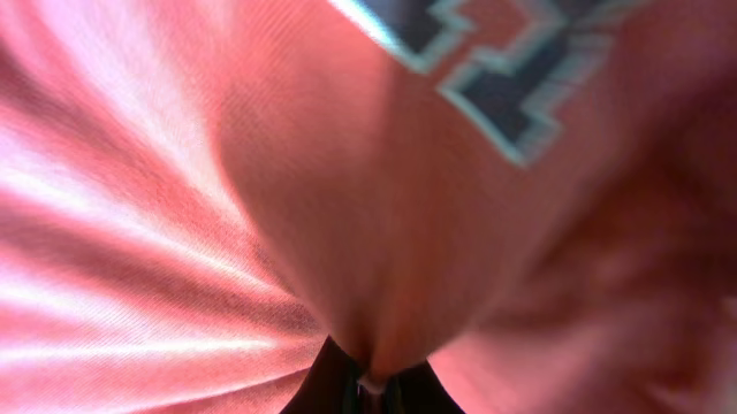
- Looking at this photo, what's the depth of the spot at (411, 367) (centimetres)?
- 6.7 centimetres.
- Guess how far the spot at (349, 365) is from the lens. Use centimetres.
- 6.9 centimetres.
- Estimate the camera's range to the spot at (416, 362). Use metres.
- 0.068 metres.
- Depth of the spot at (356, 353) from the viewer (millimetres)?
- 75 millimetres.
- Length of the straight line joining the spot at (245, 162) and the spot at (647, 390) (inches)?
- 4.7 inches.
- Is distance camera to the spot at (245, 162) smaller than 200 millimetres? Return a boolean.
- True
